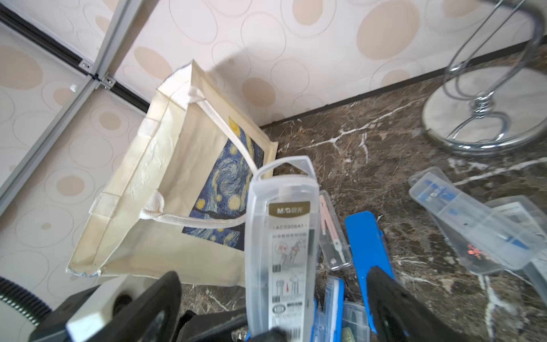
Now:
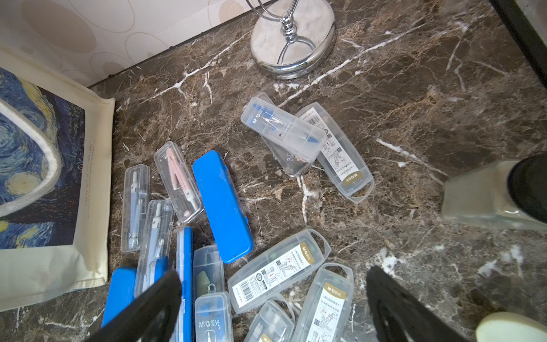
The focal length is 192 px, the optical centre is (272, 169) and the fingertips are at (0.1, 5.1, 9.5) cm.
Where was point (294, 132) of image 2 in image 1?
[488, 226]
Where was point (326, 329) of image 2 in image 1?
out of view
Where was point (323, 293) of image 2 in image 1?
out of view
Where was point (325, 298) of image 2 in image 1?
out of view
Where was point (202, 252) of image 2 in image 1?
[348, 307]
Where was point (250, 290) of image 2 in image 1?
out of view
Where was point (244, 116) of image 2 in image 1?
[413, 190]
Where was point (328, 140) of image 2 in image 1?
[544, 250]
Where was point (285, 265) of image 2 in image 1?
out of view
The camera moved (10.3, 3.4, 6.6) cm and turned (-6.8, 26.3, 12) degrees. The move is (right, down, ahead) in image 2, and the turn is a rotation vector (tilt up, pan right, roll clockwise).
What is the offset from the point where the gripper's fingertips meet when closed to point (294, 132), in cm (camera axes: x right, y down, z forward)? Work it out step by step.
Match in image 1: (488, 226)
Lens distortion: small
With the camera's turn undone = (488, 226) rotated by (6.8, -26.3, -12) degrees = (351, 165)
Shift in x = 351 - 294 = 57 px
Pixels from centre = 351 - 272 = 79 px
Depth = (focal length · move right - pixels from centre · move ahead) / shift = (192 · 10.3 - 79 · 6.6) / 57 = (1977.6 - 521.4) / 57 = 1456.2 / 57 = 25.5 cm
Right of the camera ≈ 3.0 cm
Down from the camera ≈ -4.7 cm
From the fingertips = (right, down, depth) - fingertips = (3.0, -4.7, 25.5) - (0.1, 5.1, 9.5) = (2.9, -9.8, 16.0) cm
Between the fingers? no
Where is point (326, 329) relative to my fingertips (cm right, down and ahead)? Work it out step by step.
Match in image 1: out of view, so can't triangulate
Depth ≈ 20.8 cm
Right of the camera ≈ 5.8 cm
Down from the camera ≈ 16.1 cm
From the fingertips = (right, down, depth) - fingertips = (5.8, 16.1, 20.8) - (0.1, 5.1, 9.5) = (5.7, 11.0, 11.3) cm
Between the fingers? no
